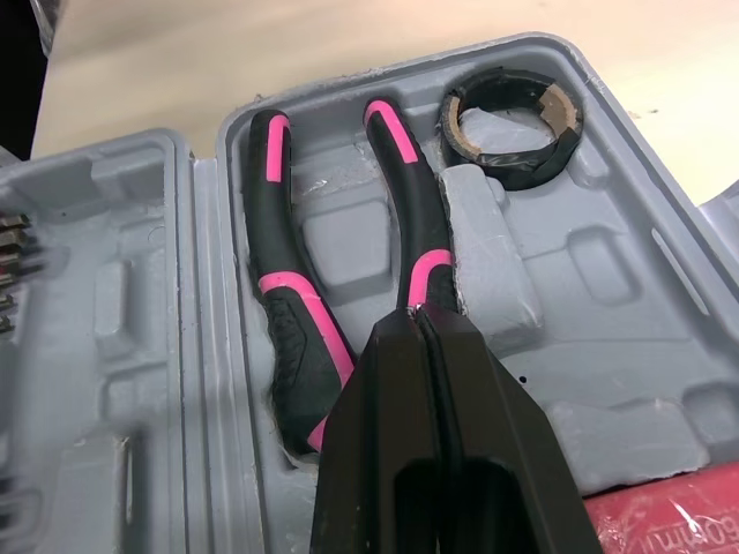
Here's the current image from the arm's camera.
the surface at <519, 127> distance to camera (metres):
0.146
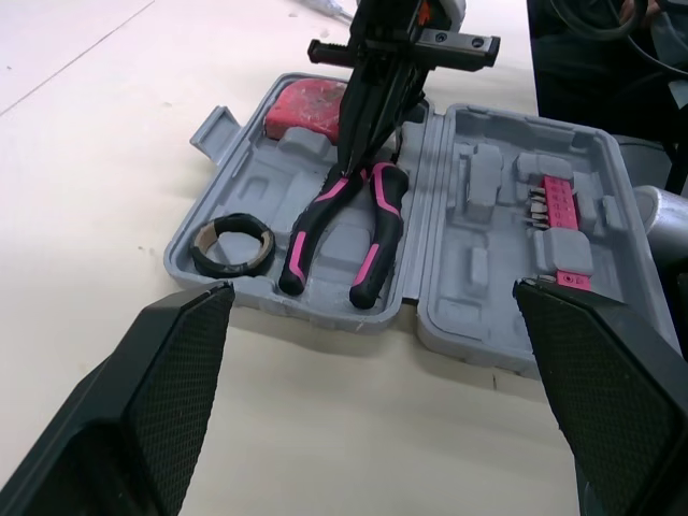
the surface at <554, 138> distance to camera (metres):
0.292
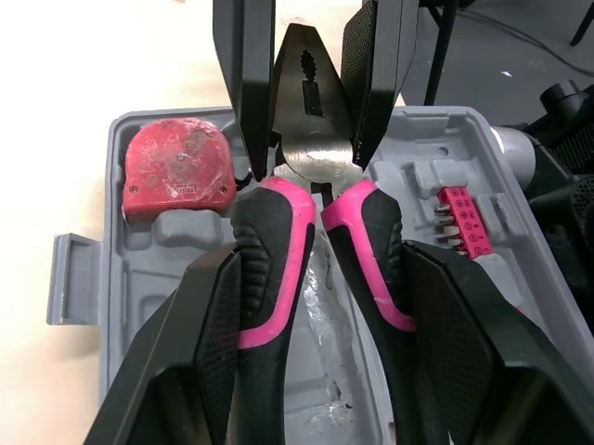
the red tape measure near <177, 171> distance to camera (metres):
0.196
